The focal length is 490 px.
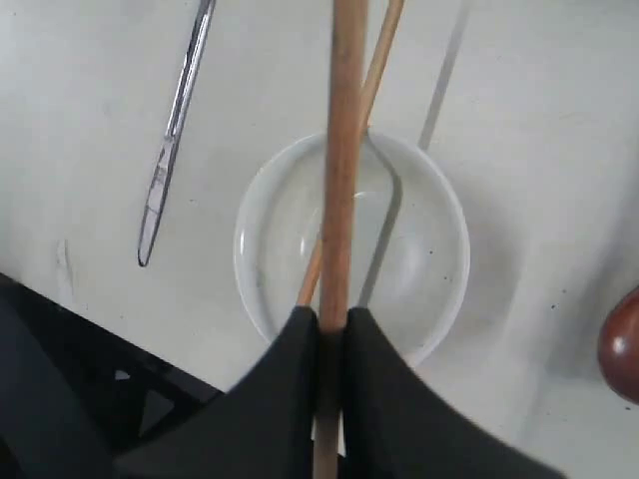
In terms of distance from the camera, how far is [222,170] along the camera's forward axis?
35.0cm

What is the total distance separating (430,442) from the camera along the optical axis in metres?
0.063

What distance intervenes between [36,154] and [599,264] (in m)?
0.456

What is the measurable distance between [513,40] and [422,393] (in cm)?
23.7

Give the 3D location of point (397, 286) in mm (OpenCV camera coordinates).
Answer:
(44, 37, 274)

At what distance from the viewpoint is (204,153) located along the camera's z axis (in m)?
0.358

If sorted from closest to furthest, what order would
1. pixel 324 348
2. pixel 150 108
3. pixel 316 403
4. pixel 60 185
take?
1. pixel 316 403
2. pixel 324 348
3. pixel 150 108
4. pixel 60 185

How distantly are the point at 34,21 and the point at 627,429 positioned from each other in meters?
0.558

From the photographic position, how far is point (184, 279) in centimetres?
35.9

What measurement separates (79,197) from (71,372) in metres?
0.172

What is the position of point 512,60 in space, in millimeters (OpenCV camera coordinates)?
(103, -84, 262)

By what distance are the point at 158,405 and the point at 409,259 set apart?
41.5cm

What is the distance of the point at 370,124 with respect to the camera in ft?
0.976

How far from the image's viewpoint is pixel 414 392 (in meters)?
0.080

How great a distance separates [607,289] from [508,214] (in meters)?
0.057

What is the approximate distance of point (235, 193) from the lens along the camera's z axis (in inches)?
13.47

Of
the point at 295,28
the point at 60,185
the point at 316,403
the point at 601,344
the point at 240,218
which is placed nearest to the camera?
the point at 316,403

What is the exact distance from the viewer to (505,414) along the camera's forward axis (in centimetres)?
25.0

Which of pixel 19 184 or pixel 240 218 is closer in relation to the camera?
pixel 240 218

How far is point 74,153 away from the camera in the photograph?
1.407 feet

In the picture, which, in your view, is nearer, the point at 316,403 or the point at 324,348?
the point at 316,403

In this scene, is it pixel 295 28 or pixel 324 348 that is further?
pixel 295 28

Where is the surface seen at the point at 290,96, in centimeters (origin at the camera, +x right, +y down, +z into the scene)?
(-1.9, -8.2, 32.7)
